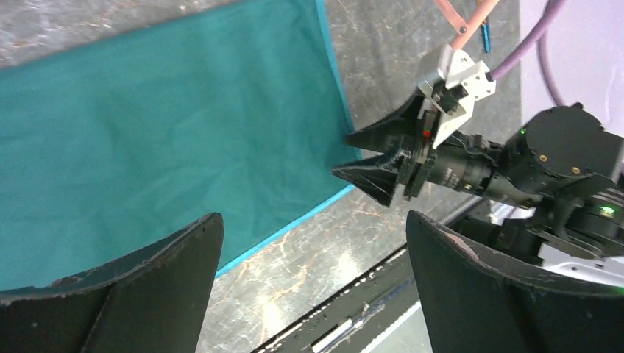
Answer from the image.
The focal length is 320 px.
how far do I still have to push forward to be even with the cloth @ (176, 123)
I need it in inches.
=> around 5.7 inches
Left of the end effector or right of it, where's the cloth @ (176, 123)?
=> left
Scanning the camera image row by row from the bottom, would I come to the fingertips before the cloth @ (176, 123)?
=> yes
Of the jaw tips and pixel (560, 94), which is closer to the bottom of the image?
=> the jaw tips
